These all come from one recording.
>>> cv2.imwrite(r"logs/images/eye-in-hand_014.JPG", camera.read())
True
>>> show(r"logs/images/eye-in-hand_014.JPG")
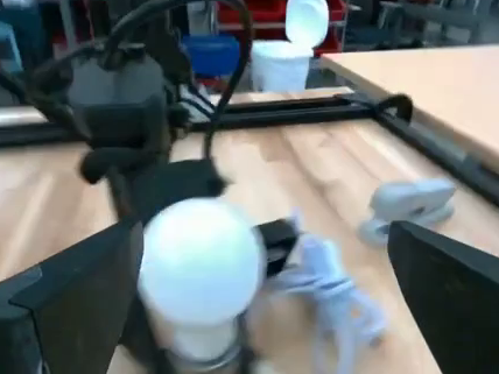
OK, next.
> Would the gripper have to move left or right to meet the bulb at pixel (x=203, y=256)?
left
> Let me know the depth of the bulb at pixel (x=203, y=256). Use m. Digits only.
0.154
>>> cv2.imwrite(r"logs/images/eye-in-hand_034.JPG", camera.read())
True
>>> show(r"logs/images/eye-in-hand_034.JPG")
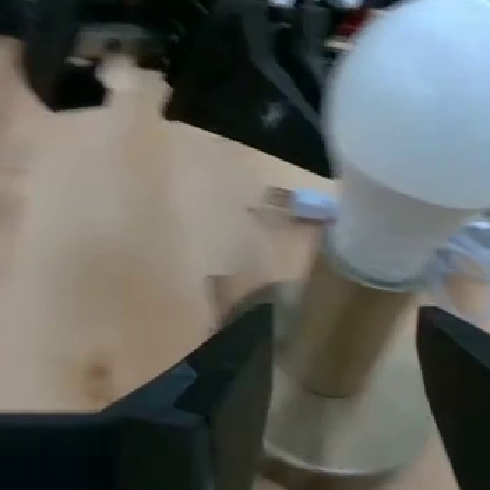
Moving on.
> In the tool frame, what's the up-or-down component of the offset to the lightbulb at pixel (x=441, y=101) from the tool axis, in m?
0.049 up
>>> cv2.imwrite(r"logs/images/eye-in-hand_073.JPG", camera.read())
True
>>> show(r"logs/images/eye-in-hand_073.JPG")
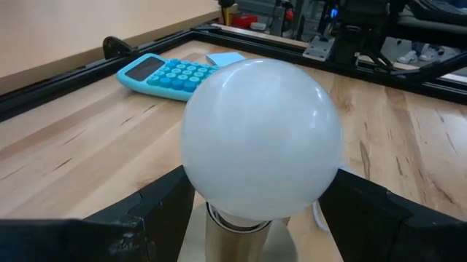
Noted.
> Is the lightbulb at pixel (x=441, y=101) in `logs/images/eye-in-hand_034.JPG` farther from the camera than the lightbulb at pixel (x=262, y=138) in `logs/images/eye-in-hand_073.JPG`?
Yes.
